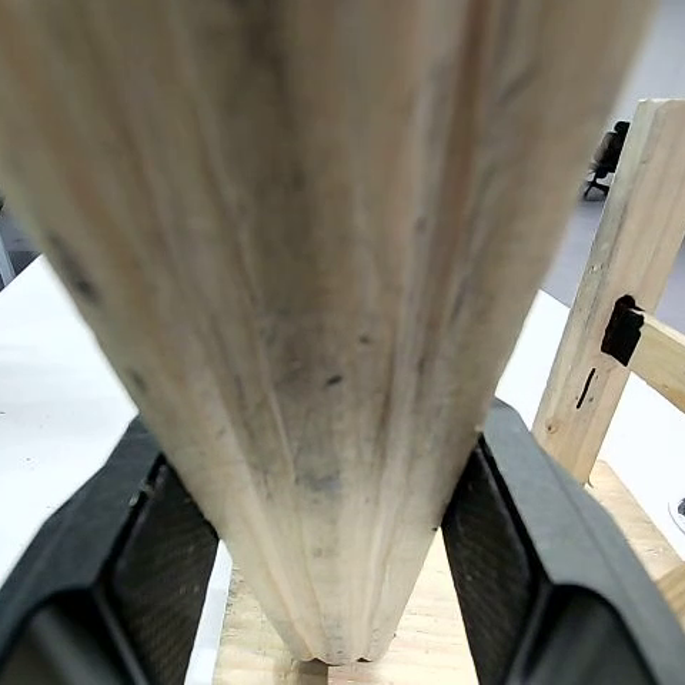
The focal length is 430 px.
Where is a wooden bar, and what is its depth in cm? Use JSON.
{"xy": [671, 139], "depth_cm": 16.7}
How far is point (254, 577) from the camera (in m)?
0.09
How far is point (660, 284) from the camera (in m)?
0.21
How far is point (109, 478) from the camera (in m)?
0.06
